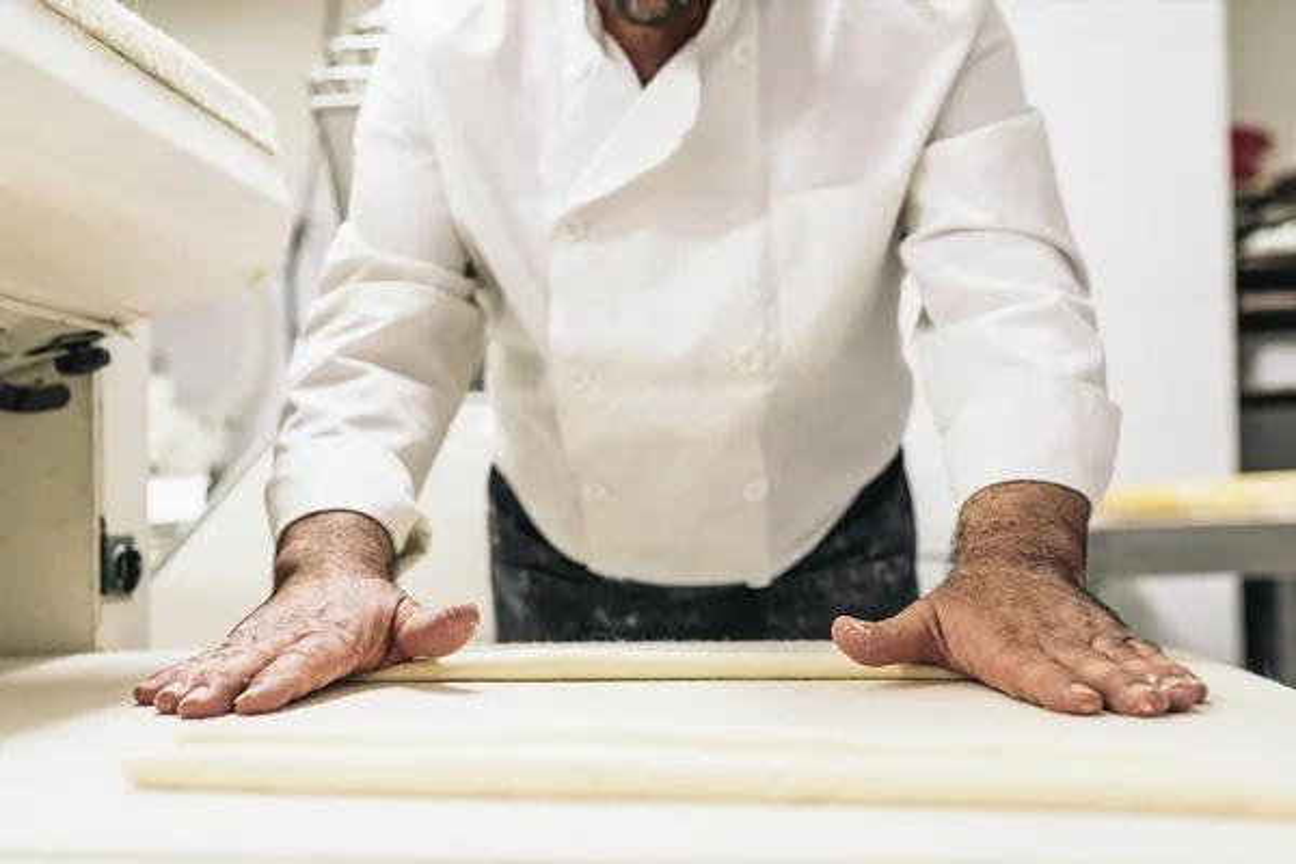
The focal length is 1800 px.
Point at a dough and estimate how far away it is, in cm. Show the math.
Position in the image: (653, 664)
Edge pixels: (359, 677), (960, 677)
Apparent size = 960 − 359 = 601 px
Actual size ≈ 33.5 cm
Depth = focal length × actual size ÷ apparent size = 1800 × 33.5 ÷ 601 = 100.3 cm
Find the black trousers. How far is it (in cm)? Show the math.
Position in the image: (709, 612)
Edge pixels: (497, 595), (912, 569)
Apparent size = √((912 − 497)² + (595 − 569)²) = 416 px
Actual size ≈ 32.7 cm
Depth = focal length × actual size ÷ apparent size = 1800 × 32.7 ÷ 416 = 141.5 cm
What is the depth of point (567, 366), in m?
1.288
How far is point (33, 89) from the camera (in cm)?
86.5
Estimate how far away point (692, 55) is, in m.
1.245
